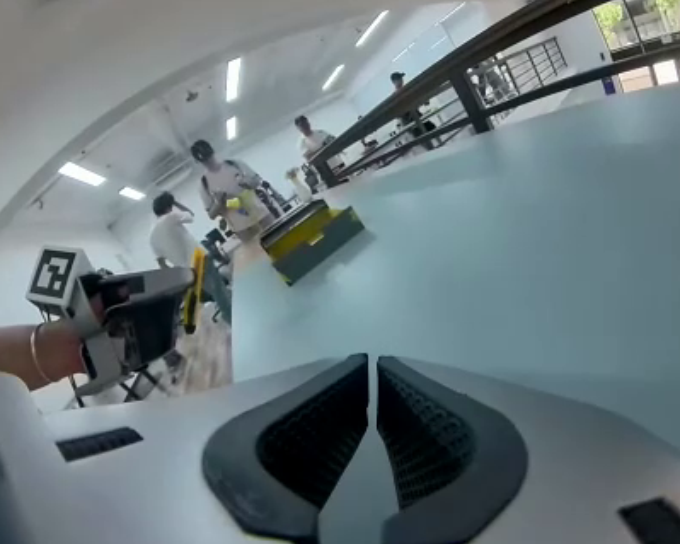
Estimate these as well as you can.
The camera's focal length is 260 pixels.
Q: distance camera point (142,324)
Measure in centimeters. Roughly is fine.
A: 27
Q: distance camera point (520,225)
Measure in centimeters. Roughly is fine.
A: 22
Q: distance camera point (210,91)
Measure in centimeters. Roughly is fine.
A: 362
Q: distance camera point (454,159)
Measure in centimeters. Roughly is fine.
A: 53
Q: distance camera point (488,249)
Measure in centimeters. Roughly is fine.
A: 23
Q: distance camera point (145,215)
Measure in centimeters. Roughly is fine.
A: 490
